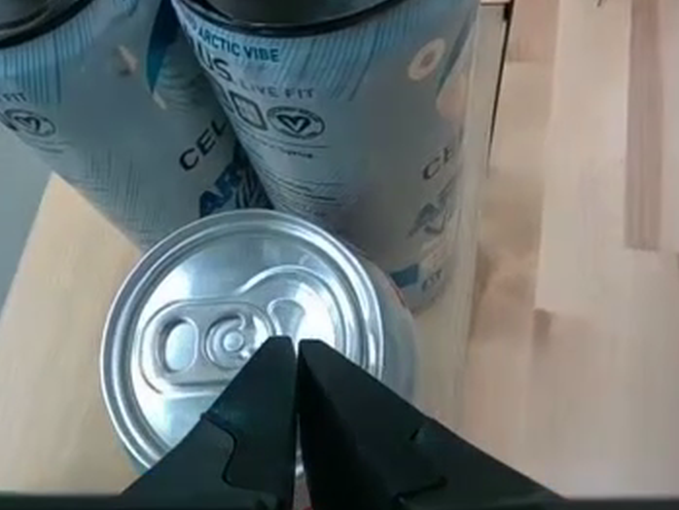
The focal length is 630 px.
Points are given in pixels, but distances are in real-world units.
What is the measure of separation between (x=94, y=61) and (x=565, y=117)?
0.36 metres

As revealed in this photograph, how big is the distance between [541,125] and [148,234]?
316 mm

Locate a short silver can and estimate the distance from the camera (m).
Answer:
(178, 345), 0.124 m

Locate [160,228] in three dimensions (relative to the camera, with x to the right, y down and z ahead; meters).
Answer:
(-0.052, -0.008, 0.176)

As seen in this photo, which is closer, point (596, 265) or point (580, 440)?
point (580, 440)

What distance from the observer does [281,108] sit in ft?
0.38

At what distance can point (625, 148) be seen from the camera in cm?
41.2

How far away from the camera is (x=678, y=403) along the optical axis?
0.35 m

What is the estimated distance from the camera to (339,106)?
113mm

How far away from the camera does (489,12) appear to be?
0.46 m

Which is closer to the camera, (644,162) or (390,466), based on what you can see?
(390,466)

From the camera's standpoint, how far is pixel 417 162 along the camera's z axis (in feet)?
0.46

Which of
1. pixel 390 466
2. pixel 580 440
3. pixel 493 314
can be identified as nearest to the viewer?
pixel 390 466

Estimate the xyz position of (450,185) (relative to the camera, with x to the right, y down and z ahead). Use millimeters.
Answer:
(27, -18, 167)

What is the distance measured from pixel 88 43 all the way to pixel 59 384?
172mm

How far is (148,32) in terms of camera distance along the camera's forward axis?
123 mm

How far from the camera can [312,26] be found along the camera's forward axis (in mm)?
99

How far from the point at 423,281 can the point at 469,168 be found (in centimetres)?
6.7
